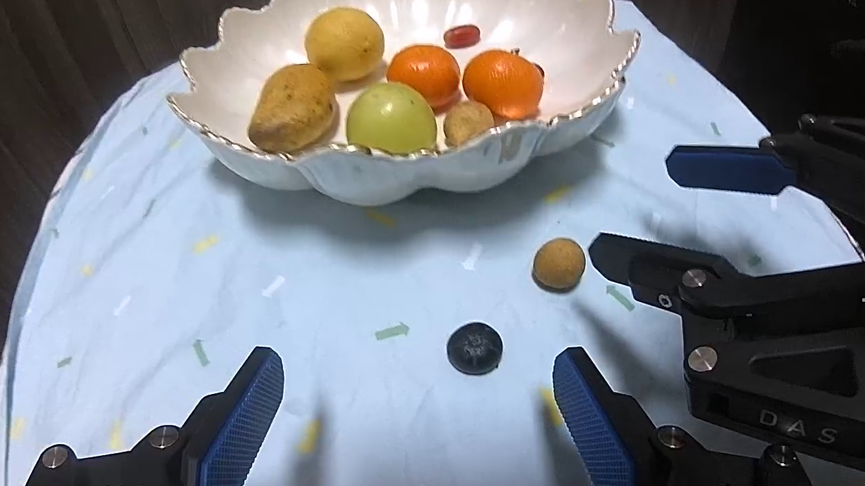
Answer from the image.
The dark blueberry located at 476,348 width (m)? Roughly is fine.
0.02 m
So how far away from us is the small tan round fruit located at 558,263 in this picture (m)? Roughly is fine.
0.17 m
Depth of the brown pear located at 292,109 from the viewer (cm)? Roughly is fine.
22 cm
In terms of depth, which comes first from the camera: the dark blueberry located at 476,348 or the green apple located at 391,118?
the dark blueberry
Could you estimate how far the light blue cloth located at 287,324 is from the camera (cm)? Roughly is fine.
18 cm
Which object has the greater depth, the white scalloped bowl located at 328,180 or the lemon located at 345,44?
the lemon
